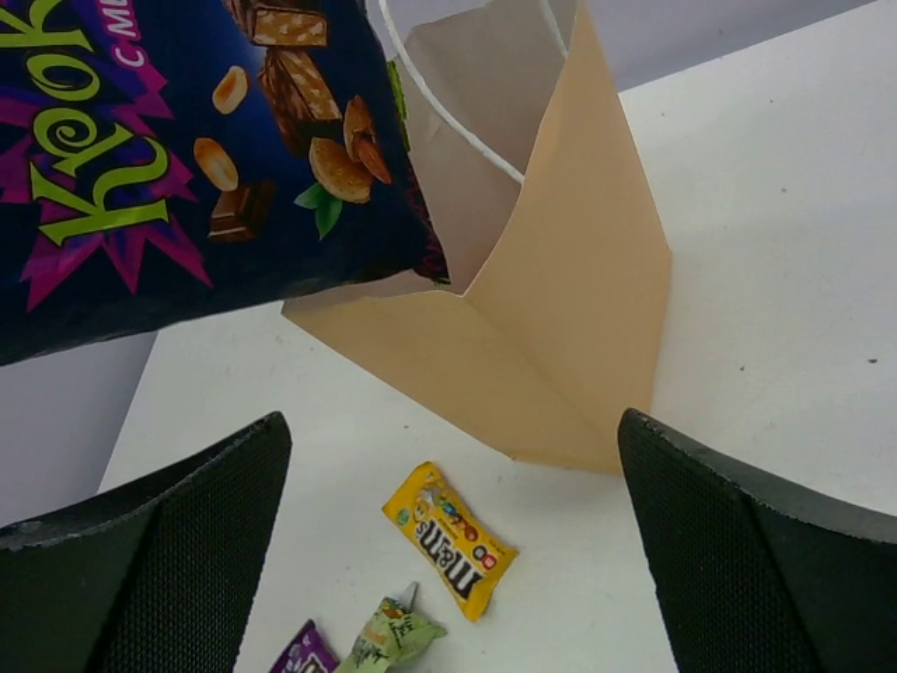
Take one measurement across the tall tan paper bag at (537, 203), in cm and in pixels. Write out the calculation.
Actual size ~ 23.5 cm
Edge pixels: (440, 414), (604, 60)
Size in pixels = sqrt((604 - 440)**2 + (414 - 60)**2) = 390 px
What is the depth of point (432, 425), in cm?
54.0
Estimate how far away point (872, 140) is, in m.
0.447
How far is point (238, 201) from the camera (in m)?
0.211
